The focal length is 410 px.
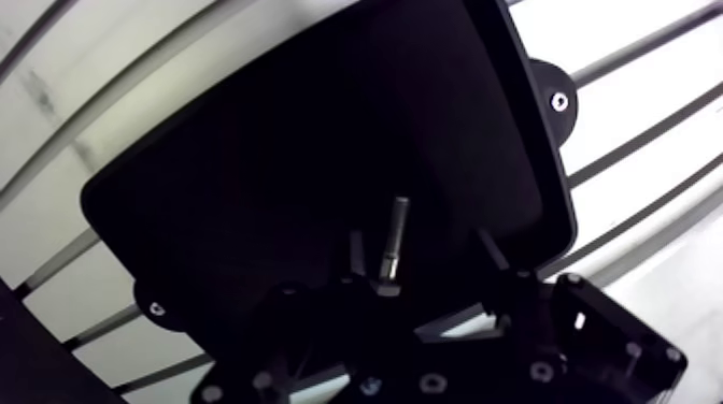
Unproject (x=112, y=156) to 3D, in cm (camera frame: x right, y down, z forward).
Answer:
(-10.9, -2.3, 17.0)

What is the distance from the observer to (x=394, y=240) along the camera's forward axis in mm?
182

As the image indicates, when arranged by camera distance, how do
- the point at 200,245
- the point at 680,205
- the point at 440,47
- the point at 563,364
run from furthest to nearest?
1. the point at 680,205
2. the point at 200,245
3. the point at 440,47
4. the point at 563,364

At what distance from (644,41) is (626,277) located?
0.141 metres

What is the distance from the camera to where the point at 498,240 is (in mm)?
187

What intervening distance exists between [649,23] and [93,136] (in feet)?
0.918

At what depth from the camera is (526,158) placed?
0.558 ft

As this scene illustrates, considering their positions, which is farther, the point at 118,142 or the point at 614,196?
the point at 614,196

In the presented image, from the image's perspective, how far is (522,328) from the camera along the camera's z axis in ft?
0.326

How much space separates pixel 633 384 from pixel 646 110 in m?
0.156

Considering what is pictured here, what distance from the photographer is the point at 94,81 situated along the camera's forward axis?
0.503 feet

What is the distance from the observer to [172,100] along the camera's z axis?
0.530ft

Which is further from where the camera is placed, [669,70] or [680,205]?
[680,205]

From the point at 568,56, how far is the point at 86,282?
0.916ft

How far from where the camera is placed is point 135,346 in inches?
8.84

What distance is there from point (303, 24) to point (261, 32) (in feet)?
0.056

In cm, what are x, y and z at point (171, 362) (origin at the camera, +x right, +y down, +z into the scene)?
(-11.0, 9.9, 23.0)

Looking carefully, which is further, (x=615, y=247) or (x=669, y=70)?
(x=615, y=247)

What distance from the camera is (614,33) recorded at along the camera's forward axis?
0.156m

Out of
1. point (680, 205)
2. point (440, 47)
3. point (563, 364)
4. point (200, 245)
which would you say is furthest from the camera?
point (680, 205)

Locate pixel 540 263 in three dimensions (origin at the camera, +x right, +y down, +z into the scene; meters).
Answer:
(0.098, 0.029, 0.191)

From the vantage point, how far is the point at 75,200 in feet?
0.583

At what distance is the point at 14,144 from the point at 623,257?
0.357m
